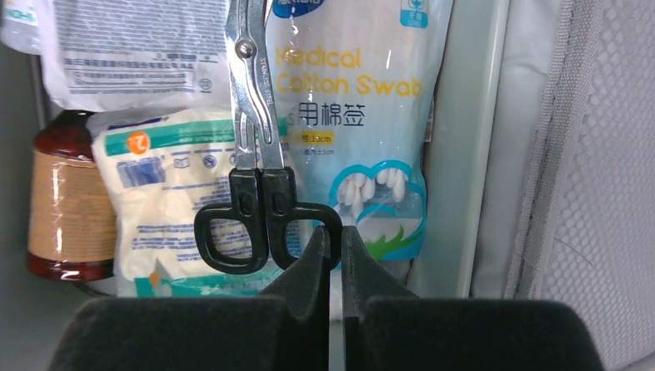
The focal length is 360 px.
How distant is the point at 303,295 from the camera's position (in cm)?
7.7

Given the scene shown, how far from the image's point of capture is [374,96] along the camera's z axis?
0.528ft

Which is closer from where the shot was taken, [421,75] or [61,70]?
[61,70]

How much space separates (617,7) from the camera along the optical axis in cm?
10.8

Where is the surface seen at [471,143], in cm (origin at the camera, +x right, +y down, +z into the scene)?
(5.6, -1.6, 13.7)

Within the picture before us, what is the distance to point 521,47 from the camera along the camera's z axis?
0.394 feet

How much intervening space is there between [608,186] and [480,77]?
0.060 m

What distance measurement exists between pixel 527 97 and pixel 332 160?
81 millimetres

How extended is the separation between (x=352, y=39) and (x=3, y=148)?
0.167 m

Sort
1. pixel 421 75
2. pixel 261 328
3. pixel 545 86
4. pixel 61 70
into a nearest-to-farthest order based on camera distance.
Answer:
pixel 261 328
pixel 545 86
pixel 61 70
pixel 421 75

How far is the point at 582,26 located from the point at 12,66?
237 millimetres

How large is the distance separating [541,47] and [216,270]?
153mm

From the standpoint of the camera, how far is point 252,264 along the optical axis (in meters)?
0.152

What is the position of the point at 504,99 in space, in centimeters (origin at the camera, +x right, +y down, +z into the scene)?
(6.3, -3.1, 12.6)

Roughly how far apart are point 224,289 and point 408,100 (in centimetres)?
11.9

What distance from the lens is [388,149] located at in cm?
16.9

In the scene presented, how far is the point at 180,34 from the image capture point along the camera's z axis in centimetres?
15.2

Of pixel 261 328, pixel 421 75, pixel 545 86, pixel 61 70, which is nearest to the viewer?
pixel 261 328

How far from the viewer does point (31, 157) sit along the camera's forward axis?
7.35 inches

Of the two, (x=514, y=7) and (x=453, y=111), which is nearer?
(x=514, y=7)

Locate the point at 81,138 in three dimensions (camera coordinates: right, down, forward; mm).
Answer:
(-107, -21, 160)

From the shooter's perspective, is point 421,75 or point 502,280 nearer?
point 502,280

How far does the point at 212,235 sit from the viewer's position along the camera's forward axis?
0.160 m
